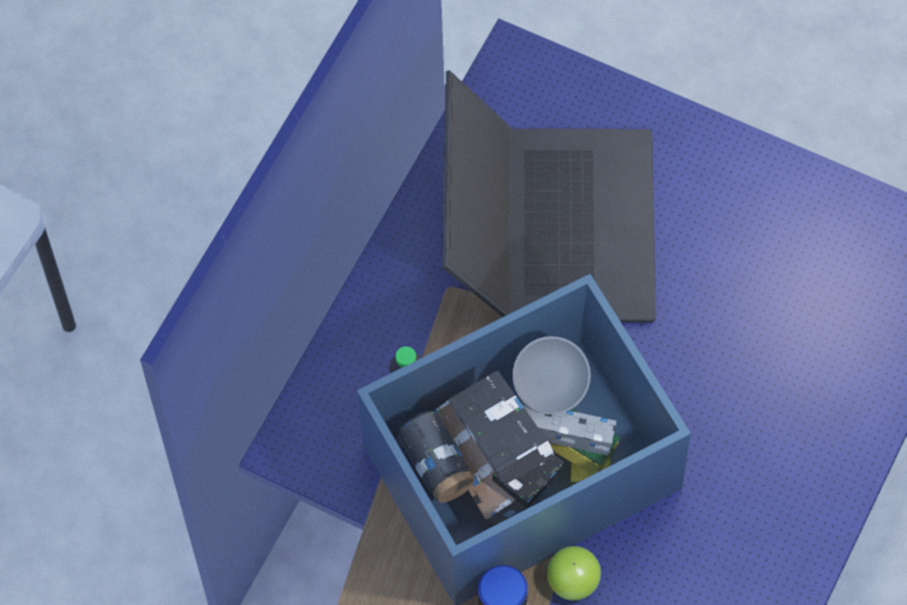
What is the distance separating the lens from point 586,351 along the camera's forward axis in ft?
14.731

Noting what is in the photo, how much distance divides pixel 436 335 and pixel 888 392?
0.719m

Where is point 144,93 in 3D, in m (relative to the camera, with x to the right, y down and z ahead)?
(-0.630, -0.426, 5.774)

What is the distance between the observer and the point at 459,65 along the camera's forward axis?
18.997 feet

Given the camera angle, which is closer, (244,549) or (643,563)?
(643,563)

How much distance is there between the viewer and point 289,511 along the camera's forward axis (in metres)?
5.348

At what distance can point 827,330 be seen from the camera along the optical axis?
450.3cm

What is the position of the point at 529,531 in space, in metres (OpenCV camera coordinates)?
(0.112, 0.339, 4.194)

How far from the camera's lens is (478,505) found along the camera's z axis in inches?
169.54

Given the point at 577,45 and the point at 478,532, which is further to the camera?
the point at 577,45

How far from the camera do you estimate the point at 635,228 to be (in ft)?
15.002

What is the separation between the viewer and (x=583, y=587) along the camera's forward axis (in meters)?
4.260

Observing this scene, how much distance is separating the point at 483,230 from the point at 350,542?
106.3cm

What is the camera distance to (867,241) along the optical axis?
4570 millimetres

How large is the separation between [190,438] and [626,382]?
0.714 metres

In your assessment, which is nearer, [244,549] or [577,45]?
[244,549]

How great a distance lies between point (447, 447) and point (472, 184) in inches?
17.78
